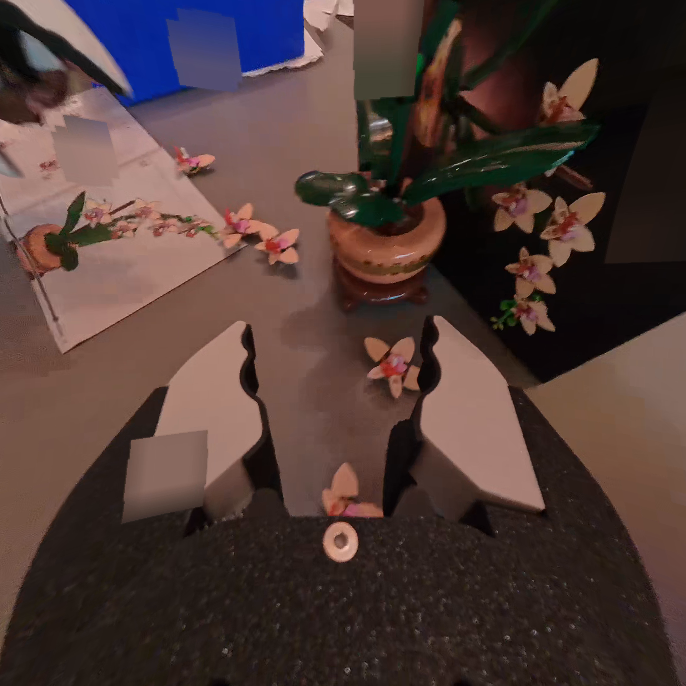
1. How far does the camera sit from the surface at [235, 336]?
That's 4.3 in.
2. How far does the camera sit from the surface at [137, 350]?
That's 9.2 in.
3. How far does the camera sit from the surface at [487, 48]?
That's 5.6 in.
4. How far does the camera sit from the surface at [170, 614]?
That's 1.6 in.
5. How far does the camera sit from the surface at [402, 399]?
That's 8.3 in.
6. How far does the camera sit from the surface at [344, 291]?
That's 9.2 in.
